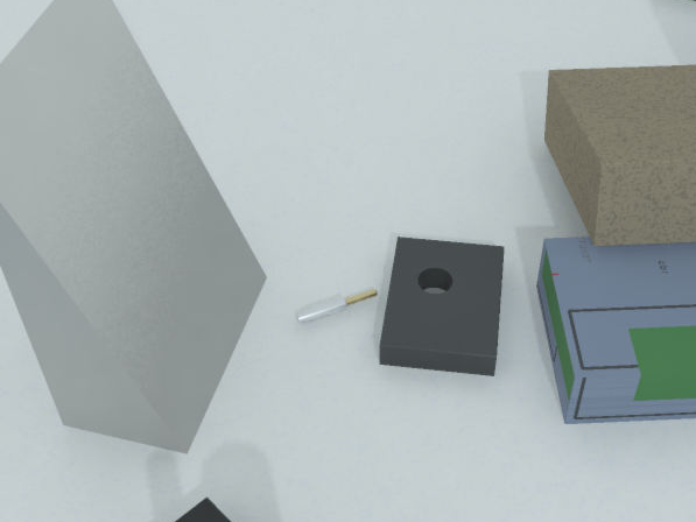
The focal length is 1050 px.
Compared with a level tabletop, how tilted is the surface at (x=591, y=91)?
~17°
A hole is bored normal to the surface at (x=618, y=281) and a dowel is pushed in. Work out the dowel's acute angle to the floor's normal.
~0°
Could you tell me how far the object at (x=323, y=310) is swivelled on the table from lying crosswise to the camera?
~23°
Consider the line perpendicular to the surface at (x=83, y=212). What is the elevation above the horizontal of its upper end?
~19°
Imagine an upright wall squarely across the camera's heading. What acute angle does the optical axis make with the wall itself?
~43°
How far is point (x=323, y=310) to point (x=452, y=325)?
~6.7 cm
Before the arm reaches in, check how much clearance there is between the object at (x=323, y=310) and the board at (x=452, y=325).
~0.7 cm
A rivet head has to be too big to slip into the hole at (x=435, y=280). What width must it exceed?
~1.8 cm
